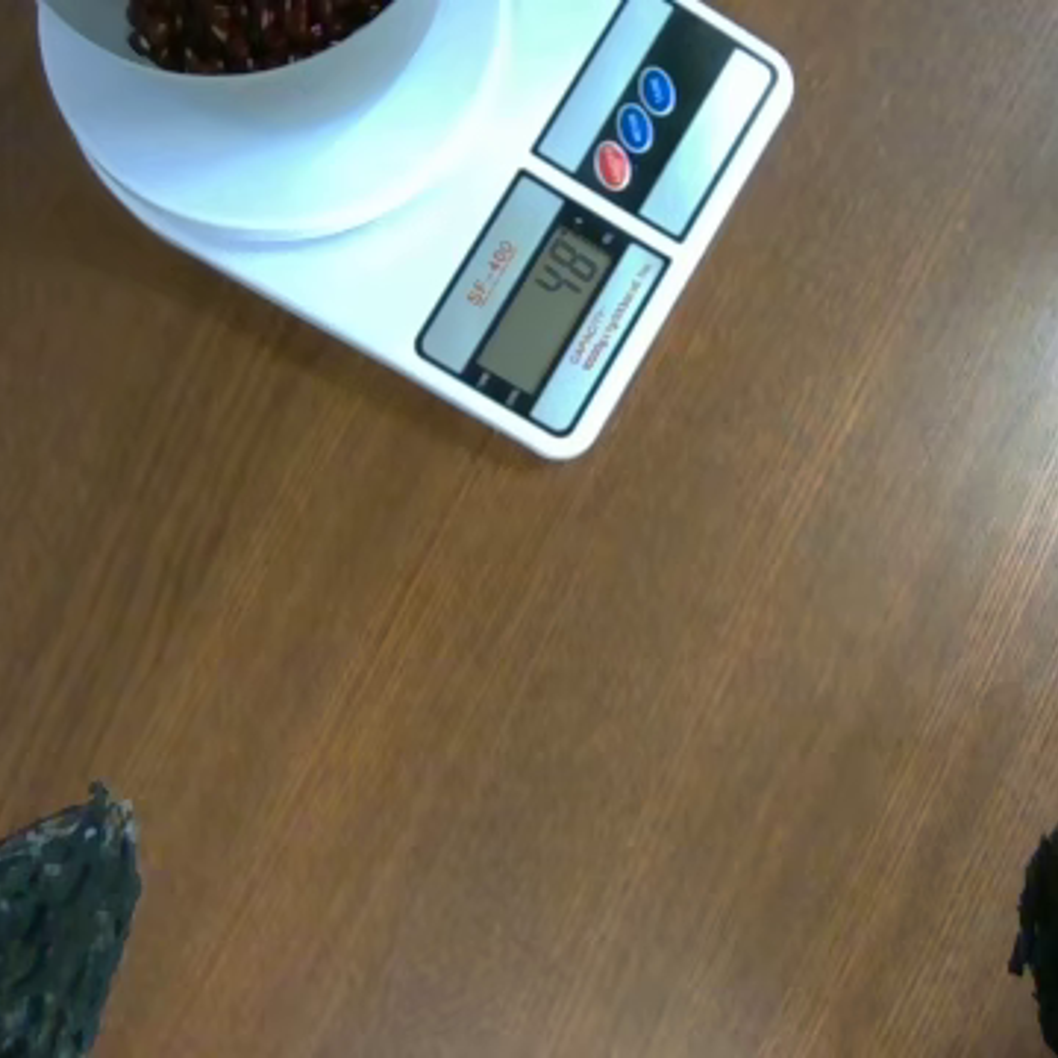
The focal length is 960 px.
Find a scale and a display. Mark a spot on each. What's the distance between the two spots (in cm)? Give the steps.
Scale: pixel (465, 195), depth ≈ 29.7 cm
Display: pixel (556, 292), depth ≈ 29.9 cm
Difference in the image plane ≈ 4.1 cm
Depth difference = 29.9 - 29.7 = 0.2 cm
Distance = sqrt(difference in the image plane^2 + depth difference^2) = sqrt(4.1^2 + 0.2^2) = 4.1 cm
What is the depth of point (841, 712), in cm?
30.4
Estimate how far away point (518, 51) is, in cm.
30.2
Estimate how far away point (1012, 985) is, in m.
0.296
